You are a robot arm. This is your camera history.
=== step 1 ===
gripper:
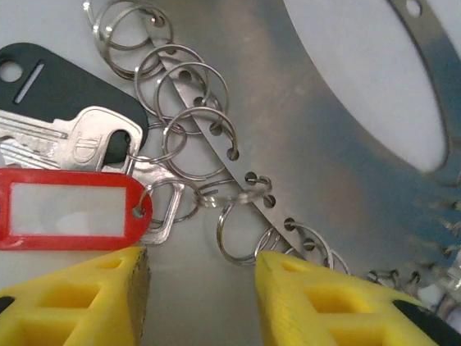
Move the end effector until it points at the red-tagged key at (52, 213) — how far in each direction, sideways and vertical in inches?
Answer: Left 1.6 inches / up 0.7 inches
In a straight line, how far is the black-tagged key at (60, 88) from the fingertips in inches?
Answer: 2.6 inches
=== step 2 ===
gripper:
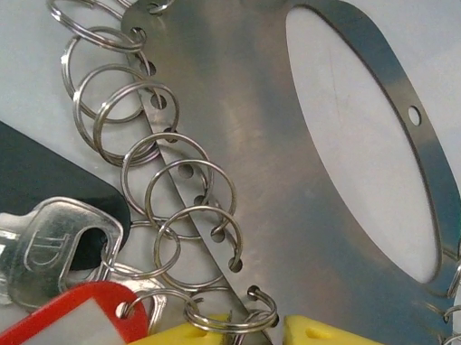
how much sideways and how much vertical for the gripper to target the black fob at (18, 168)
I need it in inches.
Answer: Left 2.1 inches / up 1.8 inches
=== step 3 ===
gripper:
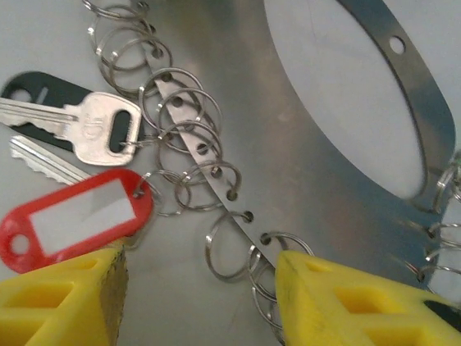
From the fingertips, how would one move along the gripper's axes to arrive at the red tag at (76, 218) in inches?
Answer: Left 1.6 inches / up 0.2 inches / forward 0.5 inches
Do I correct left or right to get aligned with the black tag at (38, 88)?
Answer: Left
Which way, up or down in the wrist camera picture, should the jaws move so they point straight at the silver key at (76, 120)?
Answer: Up
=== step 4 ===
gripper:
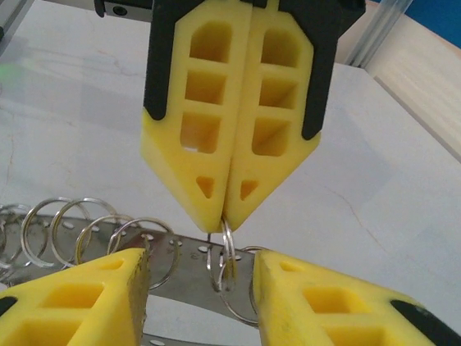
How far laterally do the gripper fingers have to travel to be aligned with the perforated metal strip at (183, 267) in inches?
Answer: Left 0.2 inches
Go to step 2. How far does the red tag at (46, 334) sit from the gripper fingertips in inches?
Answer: 1.9 inches
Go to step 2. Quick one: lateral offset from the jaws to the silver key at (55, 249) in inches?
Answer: Left 1.8 inches
